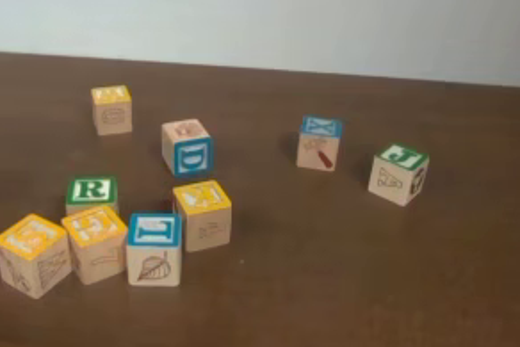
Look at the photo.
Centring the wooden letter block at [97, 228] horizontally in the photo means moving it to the right.
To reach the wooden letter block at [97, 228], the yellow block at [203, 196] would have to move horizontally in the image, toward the left.
